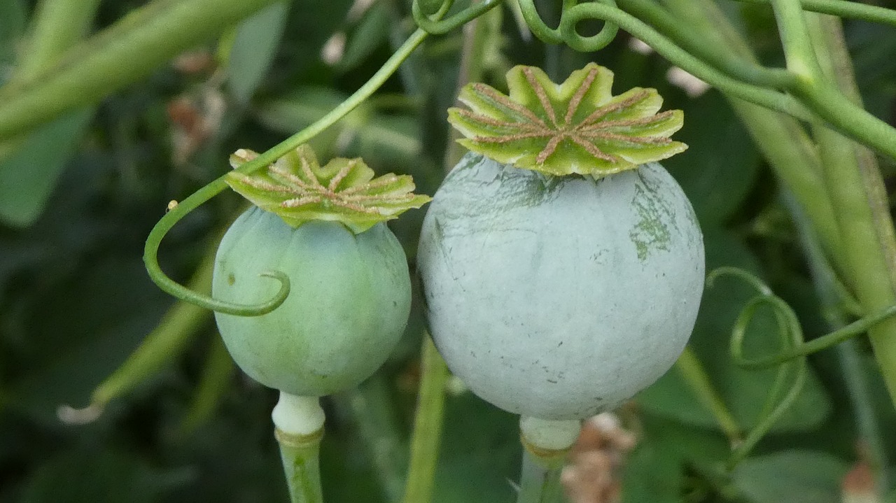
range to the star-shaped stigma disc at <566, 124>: 19.4 centimeters
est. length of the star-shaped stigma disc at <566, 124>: 3.2 centimeters
